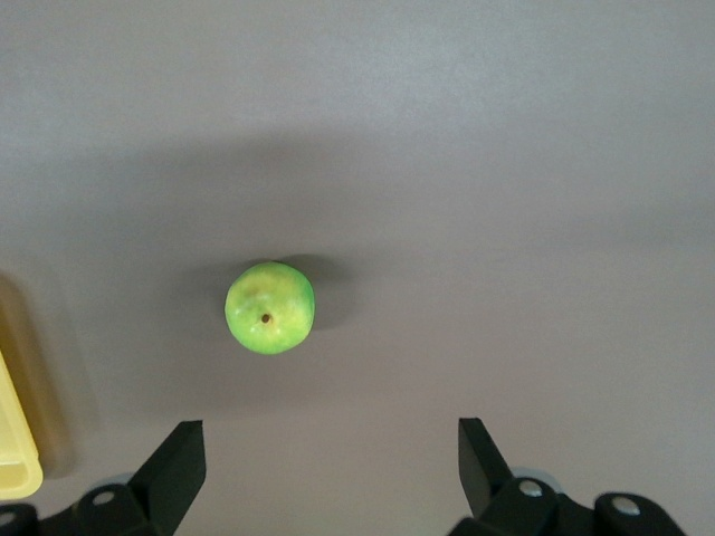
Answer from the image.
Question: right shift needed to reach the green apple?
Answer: No.

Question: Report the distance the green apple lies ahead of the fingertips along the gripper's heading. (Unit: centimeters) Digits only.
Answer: 20.5

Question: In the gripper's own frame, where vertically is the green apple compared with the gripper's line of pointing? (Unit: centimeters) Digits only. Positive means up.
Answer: +1.2

